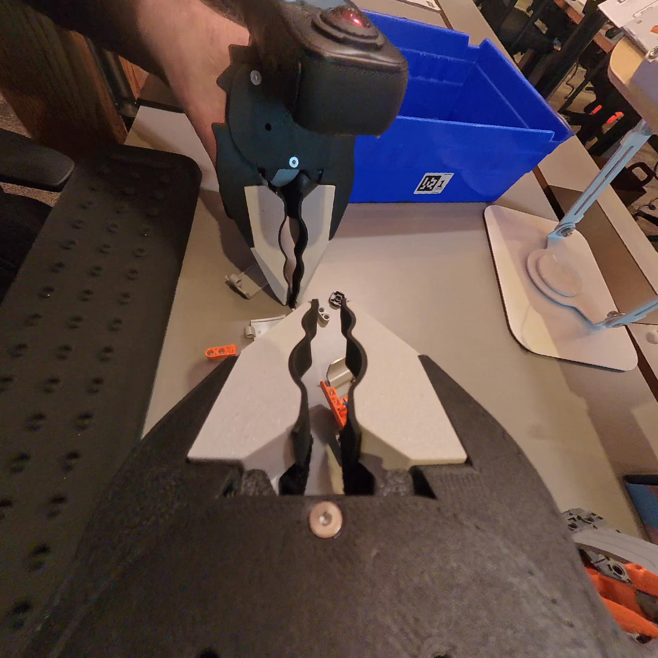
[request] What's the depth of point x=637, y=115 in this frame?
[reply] That's 159.4 cm.
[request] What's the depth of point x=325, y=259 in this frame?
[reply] That's 28.7 cm.
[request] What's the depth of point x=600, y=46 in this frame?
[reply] That's 150.0 cm.
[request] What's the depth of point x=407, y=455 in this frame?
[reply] That's 6.4 cm.
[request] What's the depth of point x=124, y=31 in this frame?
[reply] That's 18.0 cm.
